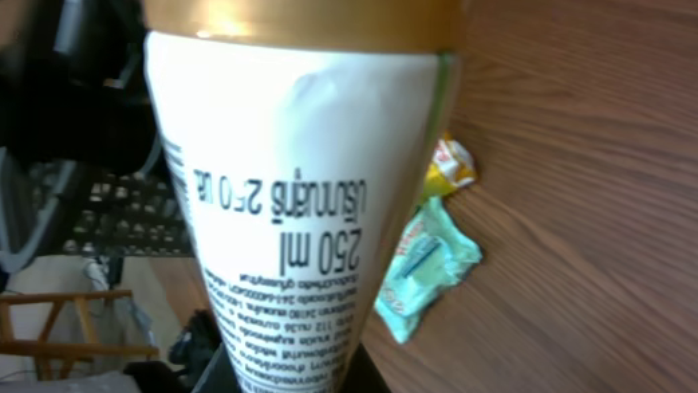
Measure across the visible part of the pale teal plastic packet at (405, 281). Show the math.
Real span ≈ 12.2 cm
Endpoints: (377, 313), (456, 227)
Span in the image = √((456 - 377)² + (313 - 227)²) = 117 px
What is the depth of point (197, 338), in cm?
61.8
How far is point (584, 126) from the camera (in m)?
0.387
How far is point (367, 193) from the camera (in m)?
0.051
